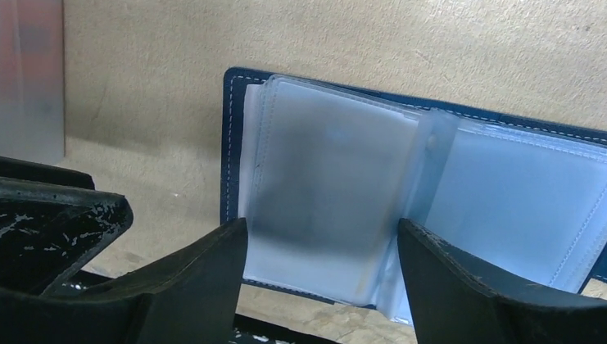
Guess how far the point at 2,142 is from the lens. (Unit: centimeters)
13.2 cm
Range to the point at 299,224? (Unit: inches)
6.1 in
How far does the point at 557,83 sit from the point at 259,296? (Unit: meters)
0.160 m
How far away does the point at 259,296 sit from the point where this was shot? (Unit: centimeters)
18.3 cm
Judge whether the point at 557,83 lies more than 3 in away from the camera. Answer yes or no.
Yes
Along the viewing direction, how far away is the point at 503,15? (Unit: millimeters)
113 mm
